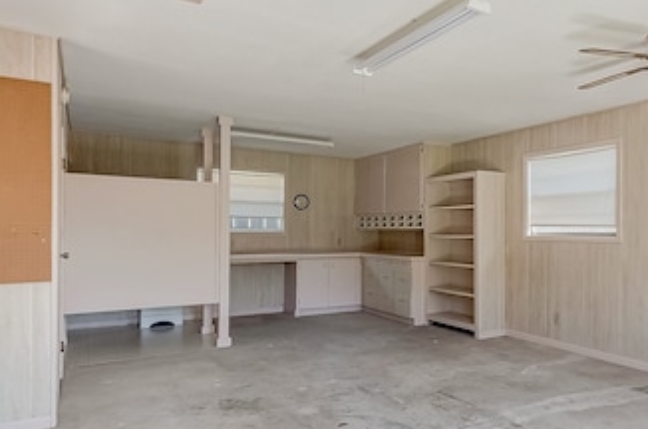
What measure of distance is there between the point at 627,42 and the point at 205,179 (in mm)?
5001

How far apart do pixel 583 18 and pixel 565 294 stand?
133 inches

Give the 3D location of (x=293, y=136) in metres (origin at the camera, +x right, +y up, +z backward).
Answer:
(-0.32, 1.04, -7.15)

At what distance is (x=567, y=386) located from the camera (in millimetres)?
3896

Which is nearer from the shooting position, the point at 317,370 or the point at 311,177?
the point at 317,370

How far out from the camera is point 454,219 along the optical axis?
7.11 m

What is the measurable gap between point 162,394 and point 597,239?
13.9 ft

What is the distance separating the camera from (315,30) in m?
3.35

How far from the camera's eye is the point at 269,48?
3.78 meters

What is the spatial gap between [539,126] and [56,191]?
467 cm

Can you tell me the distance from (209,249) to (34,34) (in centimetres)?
266

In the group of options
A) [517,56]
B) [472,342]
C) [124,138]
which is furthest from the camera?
[124,138]

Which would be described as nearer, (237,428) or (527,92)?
(237,428)

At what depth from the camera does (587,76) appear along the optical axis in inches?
149

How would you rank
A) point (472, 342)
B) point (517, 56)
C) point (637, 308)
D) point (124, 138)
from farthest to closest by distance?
1. point (124, 138)
2. point (472, 342)
3. point (637, 308)
4. point (517, 56)

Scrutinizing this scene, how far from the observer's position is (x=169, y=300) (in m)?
5.82

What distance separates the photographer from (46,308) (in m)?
3.85

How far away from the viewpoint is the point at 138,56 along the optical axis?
4.21 meters

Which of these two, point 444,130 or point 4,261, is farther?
point 444,130

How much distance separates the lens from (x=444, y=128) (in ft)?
20.2

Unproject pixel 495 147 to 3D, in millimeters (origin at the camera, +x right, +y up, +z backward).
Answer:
(2281, 881, -6406)

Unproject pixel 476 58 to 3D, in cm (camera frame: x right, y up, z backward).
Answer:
(112, 114, -360)

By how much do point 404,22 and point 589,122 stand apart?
2.98 meters
